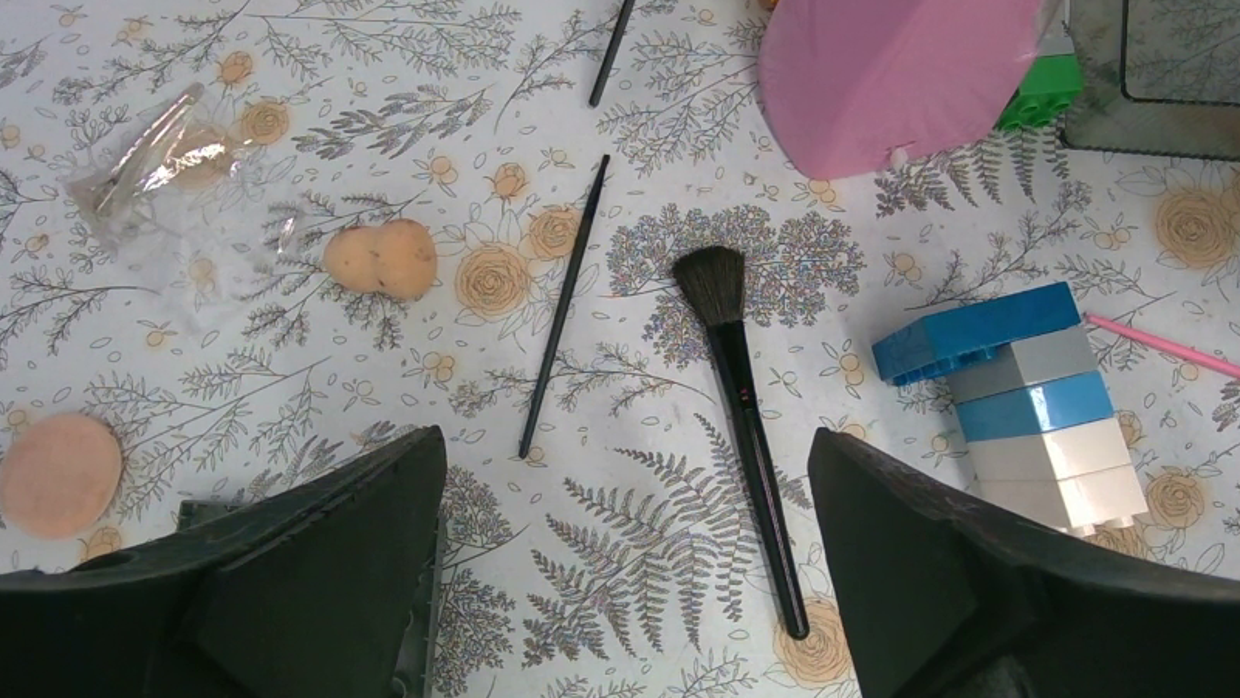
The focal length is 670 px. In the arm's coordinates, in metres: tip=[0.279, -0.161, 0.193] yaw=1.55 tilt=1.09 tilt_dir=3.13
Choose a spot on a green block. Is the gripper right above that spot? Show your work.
Green block: pixel (1055, 81)
Spot straight below the gripper: (631, 480)
Gap right in the picture ≈ 0.209 m
Gap up in the picture ≈ 0.192 m
Picture right, in the arm's axes = (cos(yaw), sin(yaw)) = (cos(1.55), sin(1.55)) = (0.021, 1.000)
Picture up, in the arm's axes = (-sin(yaw), cos(yaw)) = (-1.000, 0.021)
Move = gap right × picture right + gap up × picture up = 0.209 × (0.021, 1.000) + 0.192 × (-1.000, 0.021) = (-0.188, 0.213) m
New position = tip + move = (0.279, -0.161) + (-0.188, 0.213) = (0.091, 0.052) m
Distance to move = √((-0.188)² + 0.213²) = 0.284 m
Lined up (within 0.02 m)? 0.284 ≥ 0.02, so no
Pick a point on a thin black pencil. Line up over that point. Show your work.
Thin black pencil: pixel (593, 194)
Spot straight below the gripper: (631, 480)
Gap right in the picture ≈ -0.020 m
Gap up in the picture ≈ 0.149 m
Picture right, in the arm's axes = (cos(yaw), sin(yaw)) = (cos(1.55), sin(1.55)) = (0.021, 1.000)
Picture up, in the arm's axes = (-sin(yaw), cos(yaw)) = (-1.000, 0.021)
Move = gap right × picture right + gap up × picture up = -0.020 × (0.021, 1.000) + 0.149 × (-1.000, 0.021) = (-0.149, -0.017) m
New position = tip + move = (0.279, -0.161) + (-0.149, -0.017) = (0.130, -0.178) m
Distance to move = √((-0.149)² + (-0.017)²) = 0.150 m
Already lined up (within 0.02 m)? 0.150 ≥ 0.02, so no
